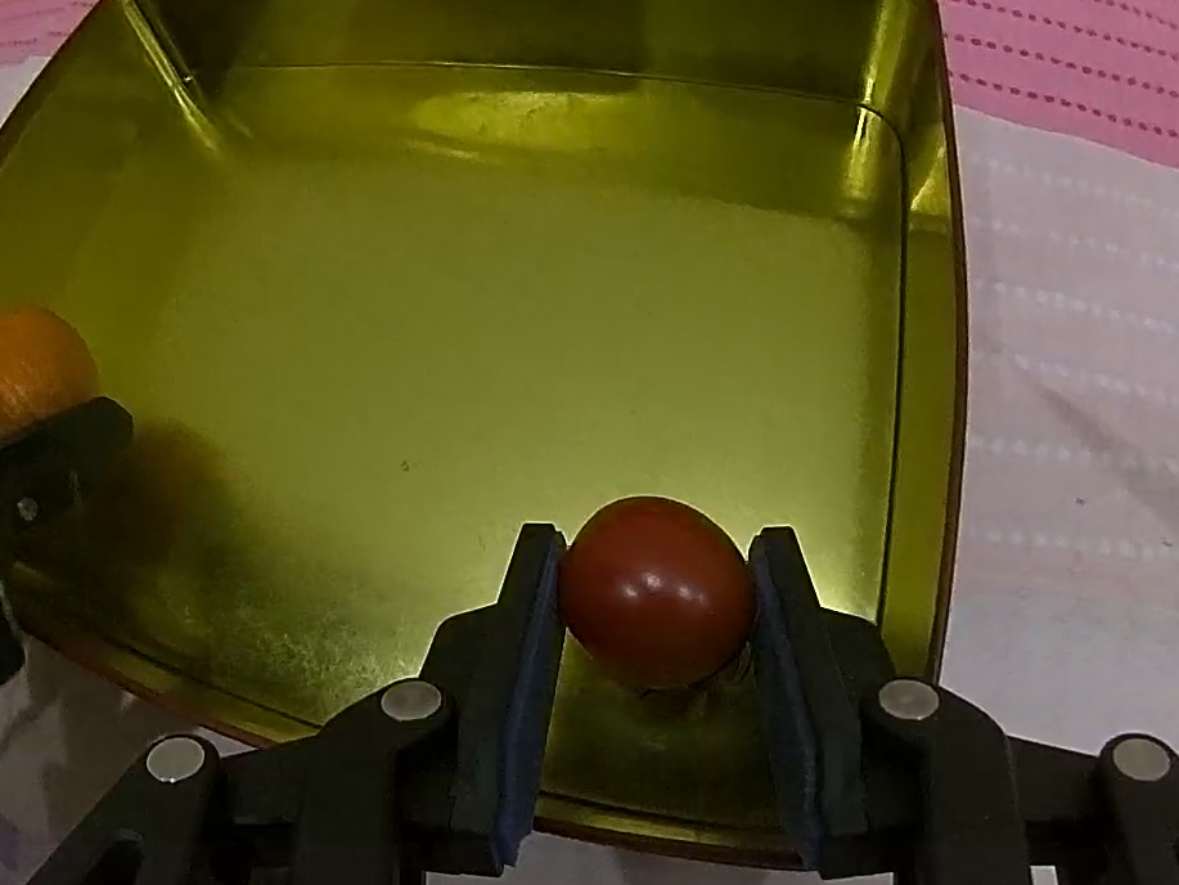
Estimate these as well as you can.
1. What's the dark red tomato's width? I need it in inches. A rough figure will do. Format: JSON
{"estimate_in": 1}
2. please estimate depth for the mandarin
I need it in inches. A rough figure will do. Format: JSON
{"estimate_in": 5}
